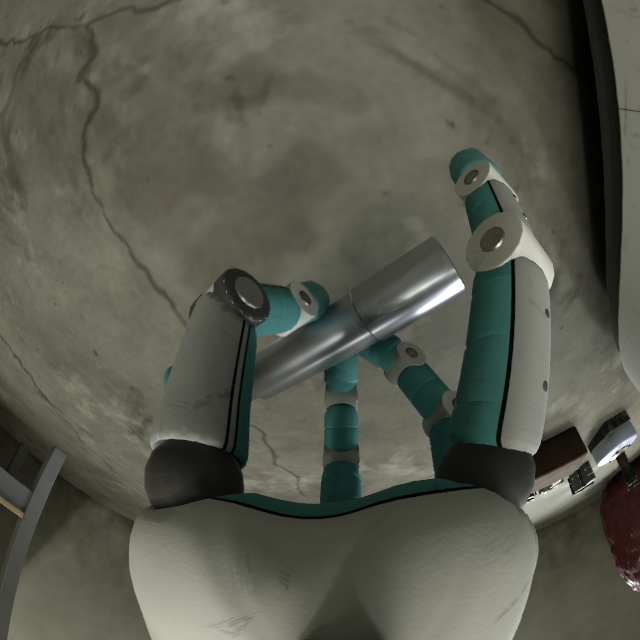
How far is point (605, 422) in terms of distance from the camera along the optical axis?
33.1 centimetres

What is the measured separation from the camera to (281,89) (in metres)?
0.120

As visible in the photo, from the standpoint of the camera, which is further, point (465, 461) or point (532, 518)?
point (532, 518)

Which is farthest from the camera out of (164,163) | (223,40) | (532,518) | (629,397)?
(532,518)

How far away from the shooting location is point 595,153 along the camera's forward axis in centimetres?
11.4

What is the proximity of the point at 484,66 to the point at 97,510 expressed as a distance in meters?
1.778

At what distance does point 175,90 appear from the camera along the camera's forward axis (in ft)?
0.379

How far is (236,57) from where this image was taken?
0.107 m

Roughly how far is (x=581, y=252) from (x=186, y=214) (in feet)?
1.008

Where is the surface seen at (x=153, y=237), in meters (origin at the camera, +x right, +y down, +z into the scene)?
(-0.119, -0.059, 0.173)

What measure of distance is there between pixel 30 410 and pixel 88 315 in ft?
1.686

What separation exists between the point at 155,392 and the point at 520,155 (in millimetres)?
395

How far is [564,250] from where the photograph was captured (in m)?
0.164

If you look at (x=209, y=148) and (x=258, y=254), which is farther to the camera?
(x=258, y=254)

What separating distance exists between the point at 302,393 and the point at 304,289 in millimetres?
170

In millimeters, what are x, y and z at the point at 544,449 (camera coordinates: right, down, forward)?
(366, 211, 329)

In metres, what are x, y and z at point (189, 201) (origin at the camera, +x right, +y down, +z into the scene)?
(-0.084, -0.076, 0.159)

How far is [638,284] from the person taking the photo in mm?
94

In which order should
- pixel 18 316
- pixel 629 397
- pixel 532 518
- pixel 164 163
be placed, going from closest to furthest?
pixel 164 163 → pixel 18 316 → pixel 629 397 → pixel 532 518

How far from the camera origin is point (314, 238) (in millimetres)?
174

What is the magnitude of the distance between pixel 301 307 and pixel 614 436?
65.1 cm

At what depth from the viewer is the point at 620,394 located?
0.285 m
